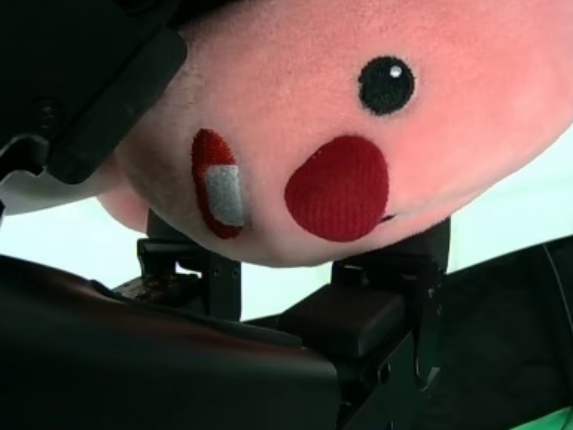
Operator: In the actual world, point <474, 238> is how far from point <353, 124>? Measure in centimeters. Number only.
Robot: 32
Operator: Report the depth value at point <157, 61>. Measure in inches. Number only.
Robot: 3
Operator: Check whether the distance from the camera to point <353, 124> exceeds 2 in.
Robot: yes
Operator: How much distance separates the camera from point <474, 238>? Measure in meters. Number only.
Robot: 0.39
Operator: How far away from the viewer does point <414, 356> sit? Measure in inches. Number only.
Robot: 6
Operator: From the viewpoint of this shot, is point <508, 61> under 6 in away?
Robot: yes
